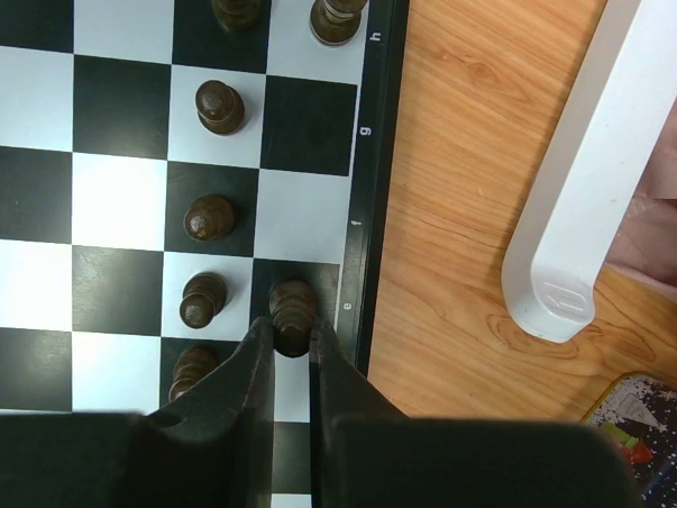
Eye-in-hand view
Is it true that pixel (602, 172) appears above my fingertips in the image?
yes
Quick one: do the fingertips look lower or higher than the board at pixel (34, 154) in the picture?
lower
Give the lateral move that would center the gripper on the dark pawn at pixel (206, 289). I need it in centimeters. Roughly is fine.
left: 3 centimetres
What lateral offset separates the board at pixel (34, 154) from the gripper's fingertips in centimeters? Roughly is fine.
left: 9 centimetres
